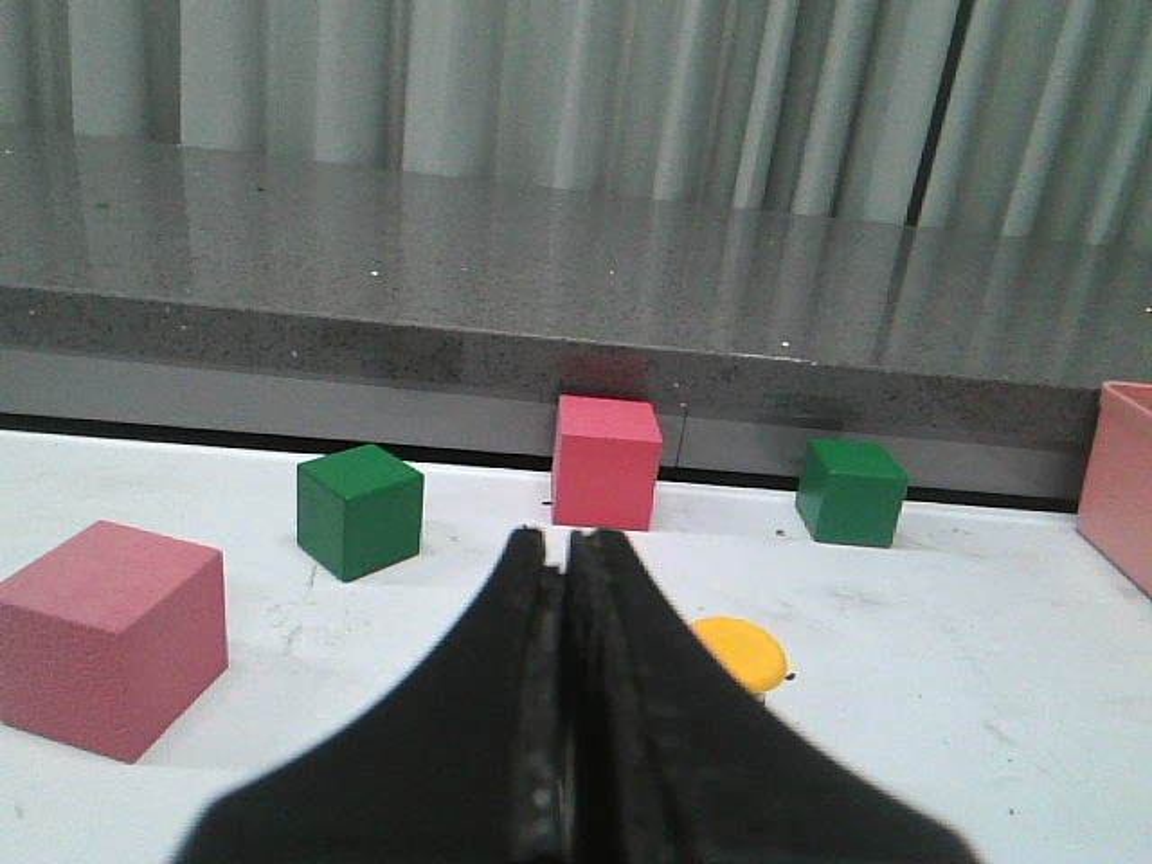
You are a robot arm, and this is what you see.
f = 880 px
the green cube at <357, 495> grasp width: 2.5 inches
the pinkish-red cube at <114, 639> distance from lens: 12.3 inches
